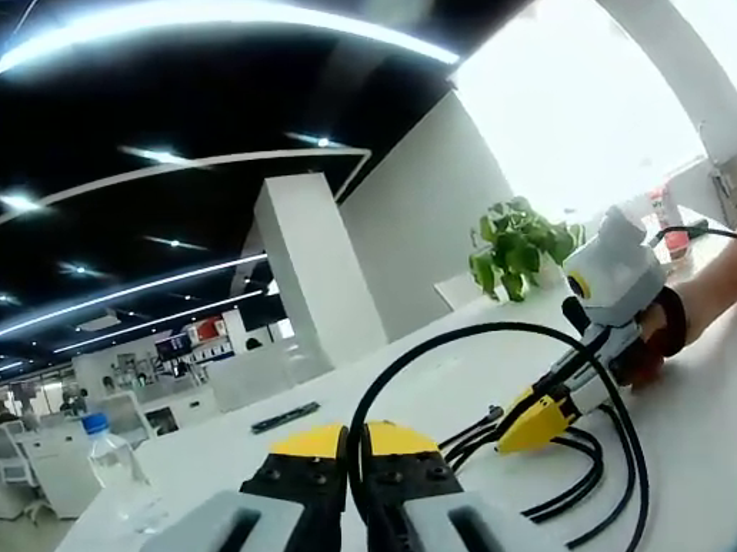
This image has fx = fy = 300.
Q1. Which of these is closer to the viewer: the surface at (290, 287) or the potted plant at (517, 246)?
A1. Between the surface at (290, 287) and the potted plant at (517, 246), the lens is nearest to the potted plant at (517, 246).

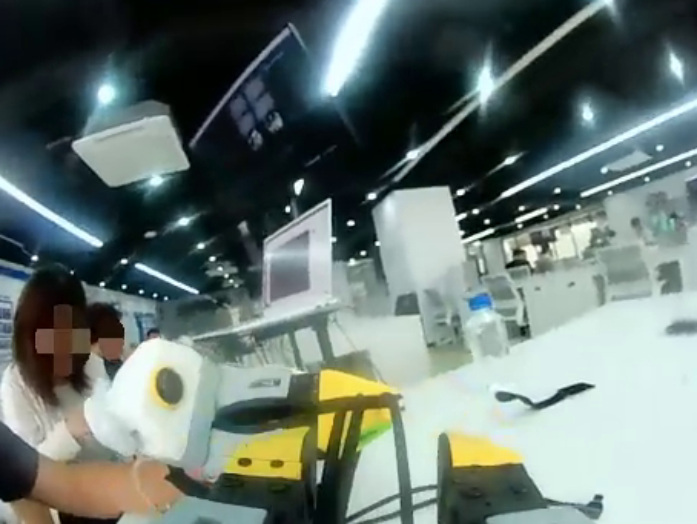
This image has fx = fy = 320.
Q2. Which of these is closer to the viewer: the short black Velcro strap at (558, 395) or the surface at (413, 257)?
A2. Between the short black Velcro strap at (558, 395) and the surface at (413, 257), the lens is nearest to the short black Velcro strap at (558, 395).

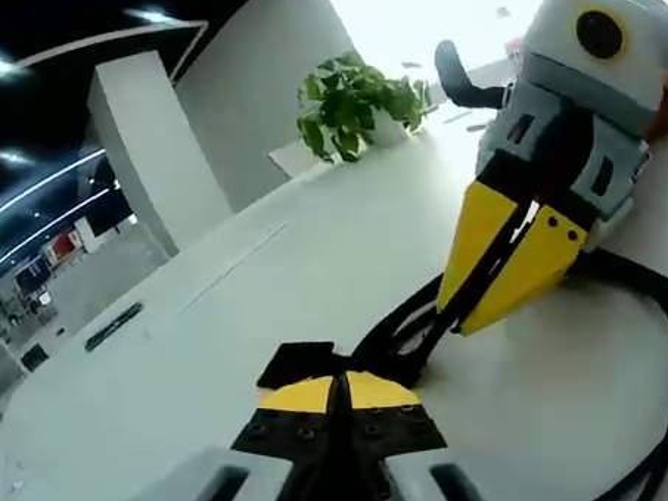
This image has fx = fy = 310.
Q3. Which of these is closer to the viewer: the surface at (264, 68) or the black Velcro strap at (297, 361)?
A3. Between the surface at (264, 68) and the black Velcro strap at (297, 361), the lens is nearest to the black Velcro strap at (297, 361).

